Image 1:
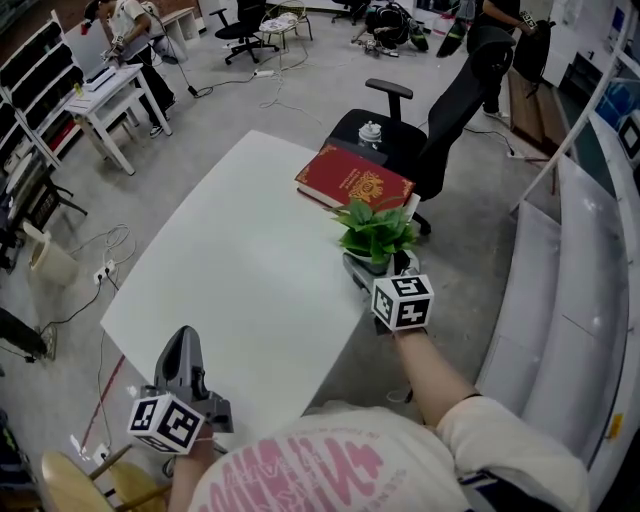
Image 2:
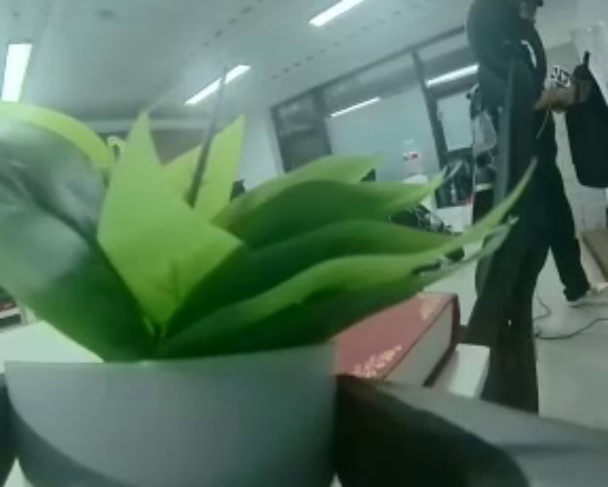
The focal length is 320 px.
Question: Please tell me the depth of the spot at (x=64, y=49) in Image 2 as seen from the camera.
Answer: 2.17 m

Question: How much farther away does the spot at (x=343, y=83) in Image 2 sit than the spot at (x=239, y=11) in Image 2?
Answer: 1.84 m

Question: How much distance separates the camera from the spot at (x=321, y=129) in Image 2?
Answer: 4.82 m

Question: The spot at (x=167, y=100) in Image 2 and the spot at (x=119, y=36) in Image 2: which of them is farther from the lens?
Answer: The spot at (x=167, y=100) in Image 2

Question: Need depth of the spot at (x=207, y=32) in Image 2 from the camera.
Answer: 2.94 m

